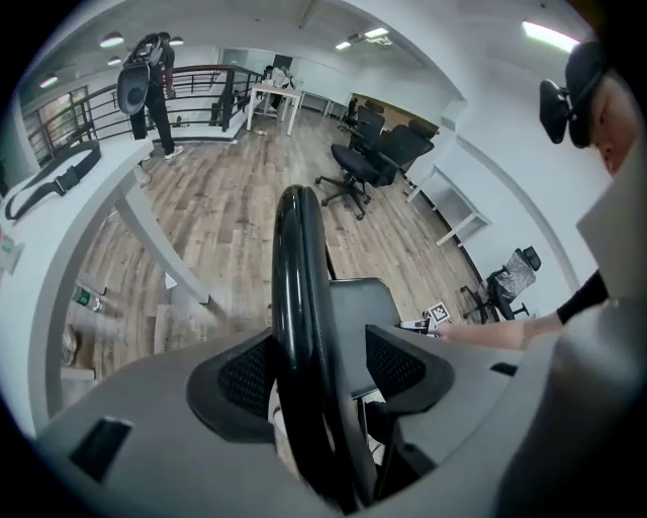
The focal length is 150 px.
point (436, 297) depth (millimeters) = 1288
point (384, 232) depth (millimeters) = 1555
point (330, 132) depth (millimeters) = 3351
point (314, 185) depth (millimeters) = 1582
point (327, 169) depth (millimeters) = 1914
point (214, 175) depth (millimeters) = 1183
